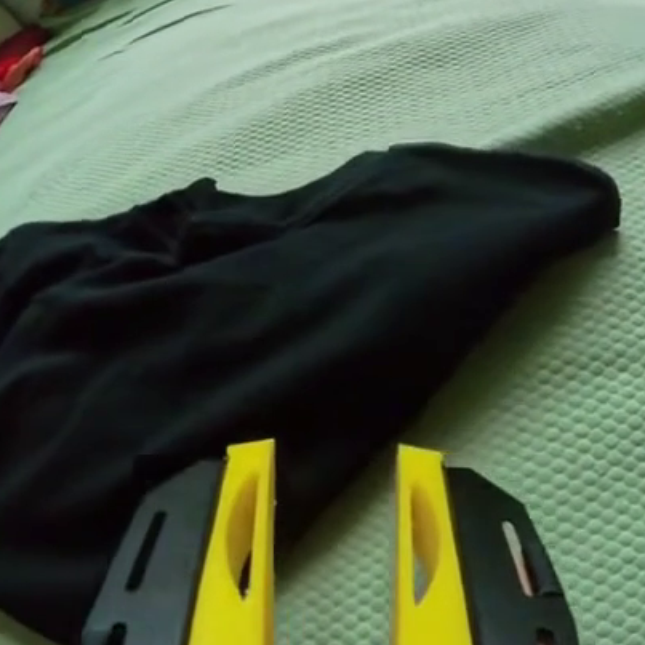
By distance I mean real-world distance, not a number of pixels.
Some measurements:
| point (x=423, y=106) ↔ point (x=468, y=96) distance | 0.032m. |
| point (x=31, y=170) distance from lens | 0.474m. |
| depth reading for point (x=447, y=362) | 0.186m. |
| which nearer point (x=301, y=568) vs point (x=468, y=96) | Point (x=301, y=568). |
| camera depth of point (x=327, y=136) | 0.308m. |
